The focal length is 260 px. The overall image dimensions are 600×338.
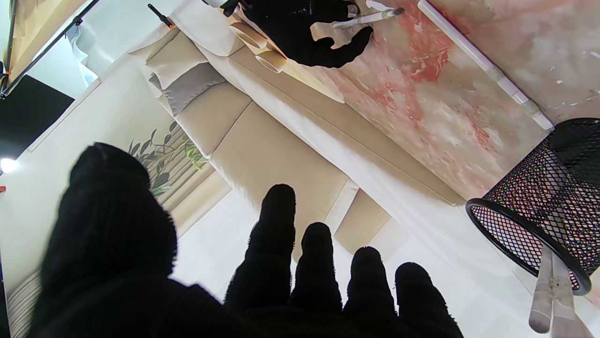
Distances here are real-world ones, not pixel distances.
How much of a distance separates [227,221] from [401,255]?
16.17 inches

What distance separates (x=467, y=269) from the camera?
1.544ft

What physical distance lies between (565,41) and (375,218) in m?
0.430

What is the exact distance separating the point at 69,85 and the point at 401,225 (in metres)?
4.003

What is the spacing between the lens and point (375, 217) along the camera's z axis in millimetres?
550

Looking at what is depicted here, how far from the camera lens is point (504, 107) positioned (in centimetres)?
24.2

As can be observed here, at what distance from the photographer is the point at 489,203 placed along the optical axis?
7.35 inches

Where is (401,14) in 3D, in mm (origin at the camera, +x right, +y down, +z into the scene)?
(100, -160, 258)

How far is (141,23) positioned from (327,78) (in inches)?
91.84

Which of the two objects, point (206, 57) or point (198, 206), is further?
point (206, 57)

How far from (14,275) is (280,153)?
97.3 cm

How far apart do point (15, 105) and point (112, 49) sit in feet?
5.942

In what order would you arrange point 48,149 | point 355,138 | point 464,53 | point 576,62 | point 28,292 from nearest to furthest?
point 576,62, point 464,53, point 355,138, point 28,292, point 48,149

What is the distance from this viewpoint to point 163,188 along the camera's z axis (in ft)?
2.414

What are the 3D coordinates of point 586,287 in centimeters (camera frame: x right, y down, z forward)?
(17.6, 7.1, 15.5)

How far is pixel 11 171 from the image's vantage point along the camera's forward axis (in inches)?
39.58

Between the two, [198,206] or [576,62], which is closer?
[576,62]

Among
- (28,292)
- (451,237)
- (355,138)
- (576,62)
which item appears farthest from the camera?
(28,292)

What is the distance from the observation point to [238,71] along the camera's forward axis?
2.692 ft

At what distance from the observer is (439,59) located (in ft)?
0.863

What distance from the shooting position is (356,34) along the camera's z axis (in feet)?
1.086

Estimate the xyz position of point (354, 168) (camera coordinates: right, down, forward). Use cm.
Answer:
(11.7, -1.1, 59.2)

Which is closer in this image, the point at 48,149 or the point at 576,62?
the point at 576,62
